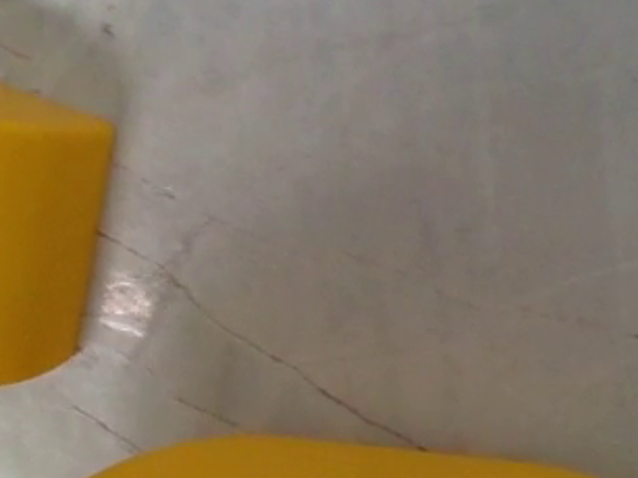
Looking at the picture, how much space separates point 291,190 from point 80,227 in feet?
0.084

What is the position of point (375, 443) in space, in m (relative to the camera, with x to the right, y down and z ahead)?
(0.007, 0.025, 0.097)

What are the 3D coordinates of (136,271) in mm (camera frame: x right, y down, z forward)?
(-22, 4, 100)

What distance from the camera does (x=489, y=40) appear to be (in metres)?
0.082

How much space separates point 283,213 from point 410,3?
0.086ft

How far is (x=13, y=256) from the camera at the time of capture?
0.090 metres

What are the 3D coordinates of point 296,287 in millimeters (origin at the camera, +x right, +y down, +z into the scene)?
(-3, 6, 94)

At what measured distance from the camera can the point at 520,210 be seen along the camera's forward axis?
0.278ft

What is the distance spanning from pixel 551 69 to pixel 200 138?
39 mm

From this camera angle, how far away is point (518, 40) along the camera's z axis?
8.1 centimetres

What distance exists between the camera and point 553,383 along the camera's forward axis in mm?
88

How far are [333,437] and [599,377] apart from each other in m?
0.032

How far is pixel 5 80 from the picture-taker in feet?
0.320

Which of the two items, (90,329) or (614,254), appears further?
(90,329)

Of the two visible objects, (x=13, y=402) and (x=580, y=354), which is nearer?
(x=580, y=354)

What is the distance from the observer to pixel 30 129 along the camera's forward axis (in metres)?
0.086

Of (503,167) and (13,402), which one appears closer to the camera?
(503,167)

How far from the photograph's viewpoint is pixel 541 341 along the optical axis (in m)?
0.088

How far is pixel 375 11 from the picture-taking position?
84 mm

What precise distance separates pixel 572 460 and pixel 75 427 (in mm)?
63
